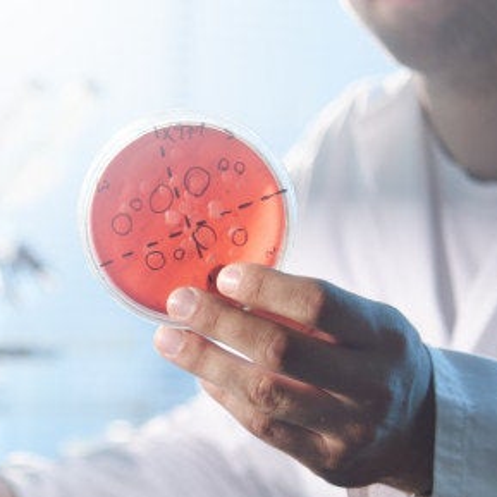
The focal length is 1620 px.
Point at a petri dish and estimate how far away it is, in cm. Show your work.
Location: (181, 208)
Edge pixels: (85, 248), (282, 167)
Span in pixels = √((282 − 85)² + (248 − 167)²) = 213 px
Real span ≈ 9.8 cm
Distance = focal length × real span / span in pixels = 1620 × 9.8 / 213 = 74.5 cm
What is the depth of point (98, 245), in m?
0.753
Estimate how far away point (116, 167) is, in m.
0.754
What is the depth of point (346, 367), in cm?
71.8
